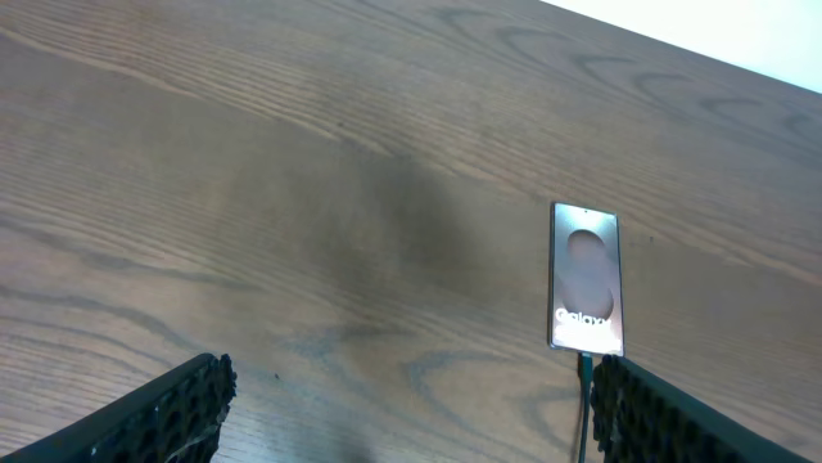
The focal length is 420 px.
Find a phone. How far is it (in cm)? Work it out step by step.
Pixel: (586, 274)
Edge pixels: (586, 208), (586, 351)
Span in the image = 351 - 208 = 143 px
Real span ≈ 15.9 cm
Depth = focal length * real span / span in the image = 420 * 15.9 / 143 = 46.7 cm
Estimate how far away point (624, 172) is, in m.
0.51
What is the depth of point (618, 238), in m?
0.47
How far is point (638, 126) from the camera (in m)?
0.55
